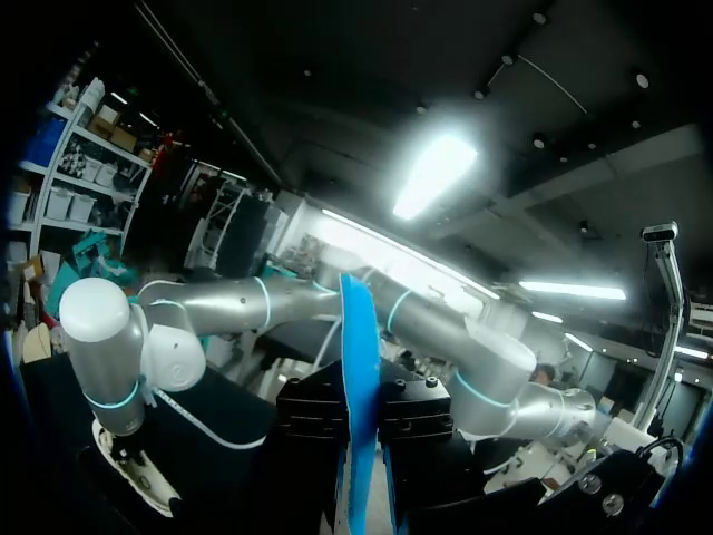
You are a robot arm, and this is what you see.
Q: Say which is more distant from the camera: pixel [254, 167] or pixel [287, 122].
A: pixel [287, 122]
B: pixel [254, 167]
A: B
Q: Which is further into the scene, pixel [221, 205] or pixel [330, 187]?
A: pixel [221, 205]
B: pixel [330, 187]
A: B
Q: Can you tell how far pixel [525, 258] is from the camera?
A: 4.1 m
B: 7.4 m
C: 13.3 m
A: A
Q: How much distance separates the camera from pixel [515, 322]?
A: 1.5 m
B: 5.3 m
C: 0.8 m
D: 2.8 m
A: B
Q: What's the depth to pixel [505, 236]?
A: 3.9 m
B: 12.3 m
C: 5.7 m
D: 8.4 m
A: A
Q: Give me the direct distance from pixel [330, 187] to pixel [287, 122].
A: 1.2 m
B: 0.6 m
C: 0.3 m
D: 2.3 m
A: D
